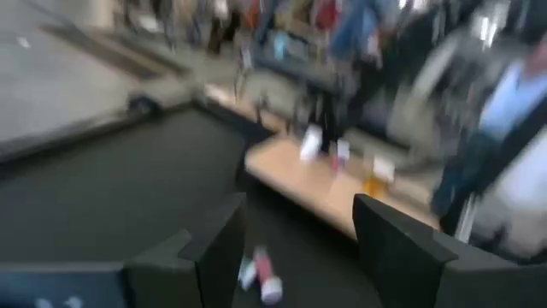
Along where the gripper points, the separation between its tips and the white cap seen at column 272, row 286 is 7 inches.
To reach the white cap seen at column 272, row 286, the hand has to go left.
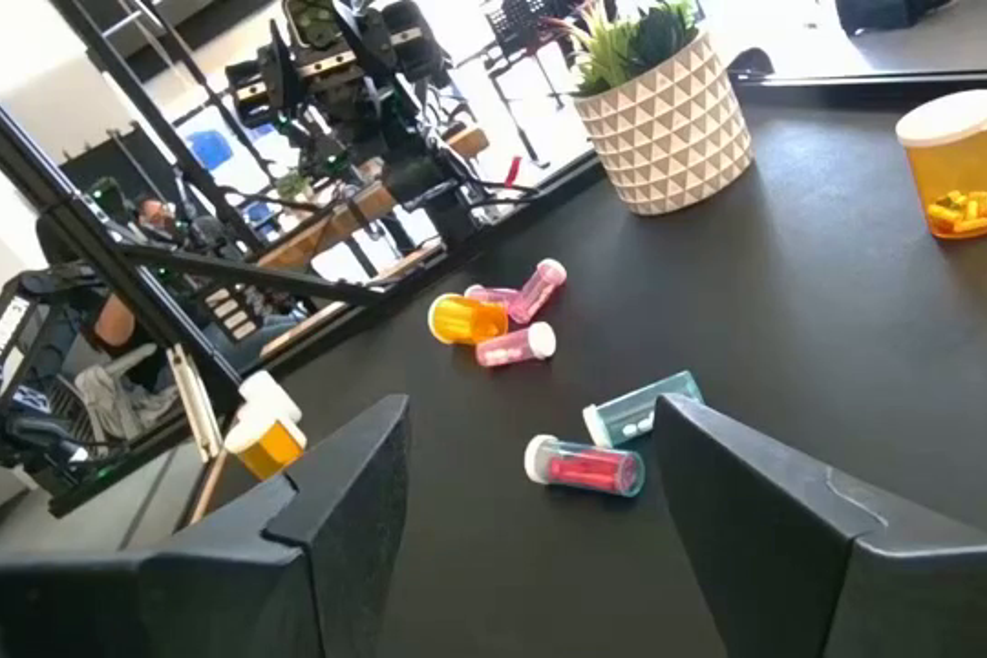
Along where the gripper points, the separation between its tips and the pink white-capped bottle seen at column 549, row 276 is 17 inches.
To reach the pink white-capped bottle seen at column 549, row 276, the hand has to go right.
